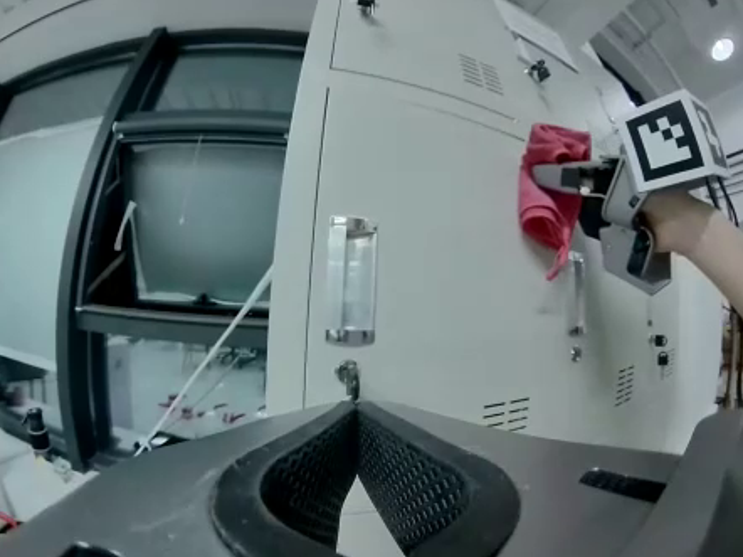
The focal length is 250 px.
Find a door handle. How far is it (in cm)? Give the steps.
Position in the image: (348, 280)
Edge pixels: (349, 345), (353, 218)
Size in pixels = √((353 - 349)² + (345 - 218)²) = 127 px
True size ≈ 10.8 cm
Distance from the camera = focal length · true size / size in pixels = 250 · 10.8 / 127 = 21.3 cm
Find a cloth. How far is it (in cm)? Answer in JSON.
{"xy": [547, 194], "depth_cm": 23.1}
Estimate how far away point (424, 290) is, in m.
0.22
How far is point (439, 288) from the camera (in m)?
0.22
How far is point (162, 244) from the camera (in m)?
1.02
